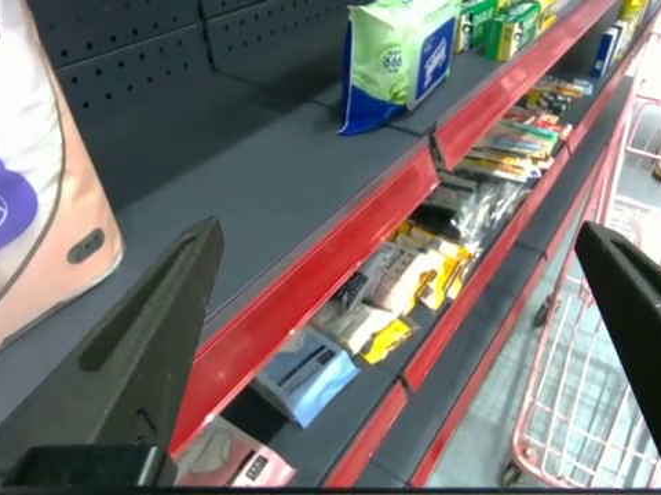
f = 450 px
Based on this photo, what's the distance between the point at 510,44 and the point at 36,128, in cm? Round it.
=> 51 centimeters
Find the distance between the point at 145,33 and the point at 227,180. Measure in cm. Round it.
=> 25 centimeters
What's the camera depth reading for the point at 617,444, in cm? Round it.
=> 104 centimeters
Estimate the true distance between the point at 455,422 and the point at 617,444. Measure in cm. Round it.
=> 41 centimeters
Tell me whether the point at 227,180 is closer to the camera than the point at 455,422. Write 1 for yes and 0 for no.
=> 1
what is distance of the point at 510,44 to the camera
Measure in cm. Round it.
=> 54 centimeters
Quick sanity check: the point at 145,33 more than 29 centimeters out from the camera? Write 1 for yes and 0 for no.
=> 1
